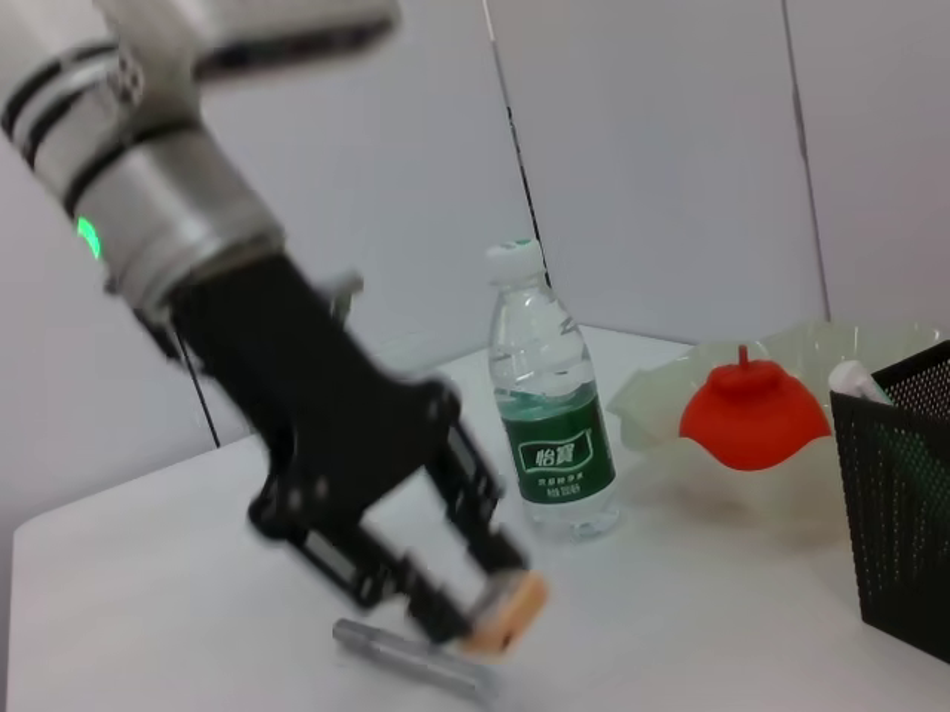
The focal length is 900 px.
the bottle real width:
5.8 cm
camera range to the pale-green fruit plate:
60.2 cm
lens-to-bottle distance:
49.9 cm
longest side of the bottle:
17.9 cm
